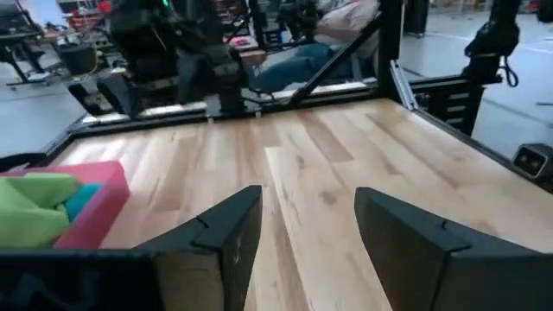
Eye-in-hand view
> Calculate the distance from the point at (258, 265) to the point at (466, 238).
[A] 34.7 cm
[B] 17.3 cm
A
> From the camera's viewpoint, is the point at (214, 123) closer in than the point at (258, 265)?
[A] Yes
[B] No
B
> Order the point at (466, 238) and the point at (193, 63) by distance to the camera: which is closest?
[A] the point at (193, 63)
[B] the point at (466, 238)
B
